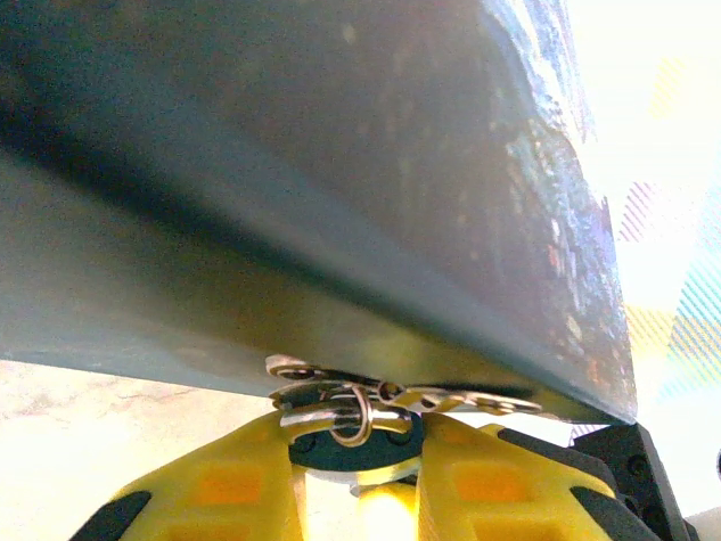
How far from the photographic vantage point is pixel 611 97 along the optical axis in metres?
0.441

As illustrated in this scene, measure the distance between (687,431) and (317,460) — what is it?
68.0 centimetres

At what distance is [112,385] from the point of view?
0.125m

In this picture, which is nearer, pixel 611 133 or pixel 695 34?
pixel 611 133

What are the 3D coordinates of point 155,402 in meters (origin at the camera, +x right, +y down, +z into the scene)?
(-0.063, 0.041, 0.136)

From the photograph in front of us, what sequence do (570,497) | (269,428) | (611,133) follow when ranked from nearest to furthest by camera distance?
1. (570,497)
2. (269,428)
3. (611,133)

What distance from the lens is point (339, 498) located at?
0.220m

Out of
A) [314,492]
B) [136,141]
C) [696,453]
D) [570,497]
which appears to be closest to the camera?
[136,141]

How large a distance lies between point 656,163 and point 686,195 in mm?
60

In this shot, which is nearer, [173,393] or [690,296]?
[173,393]

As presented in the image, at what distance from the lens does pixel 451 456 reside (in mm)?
72

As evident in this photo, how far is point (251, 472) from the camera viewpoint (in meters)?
0.068

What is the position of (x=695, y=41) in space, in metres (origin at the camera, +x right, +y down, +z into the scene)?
(0.459, -0.314, 0.614)

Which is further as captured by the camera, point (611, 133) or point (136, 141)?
point (611, 133)

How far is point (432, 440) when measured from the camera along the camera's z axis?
0.258 feet

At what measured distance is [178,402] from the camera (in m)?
0.142

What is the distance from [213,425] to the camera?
154mm

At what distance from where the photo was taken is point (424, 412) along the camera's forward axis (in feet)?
0.290

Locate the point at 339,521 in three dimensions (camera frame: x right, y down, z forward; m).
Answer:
(-0.010, 0.126, 0.223)

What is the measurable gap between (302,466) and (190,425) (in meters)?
0.078

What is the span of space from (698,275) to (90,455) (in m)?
0.701
